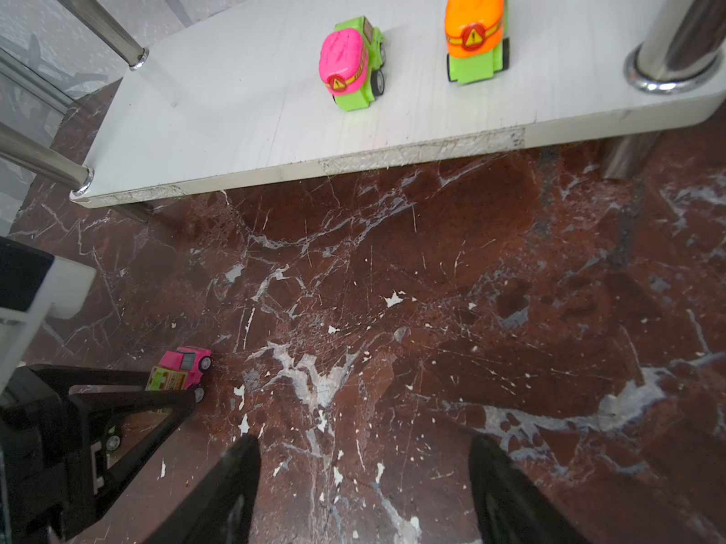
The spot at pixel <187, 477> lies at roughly 23.3 cm from the camera.
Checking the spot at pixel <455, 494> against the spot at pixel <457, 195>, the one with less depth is the spot at pixel <455, 494>.
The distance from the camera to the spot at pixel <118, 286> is 34.7 cm.
